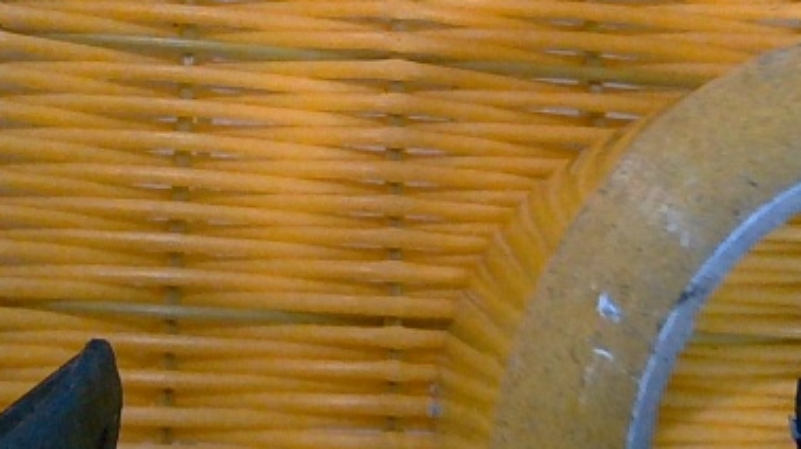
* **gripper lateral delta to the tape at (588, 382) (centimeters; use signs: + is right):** +1.3
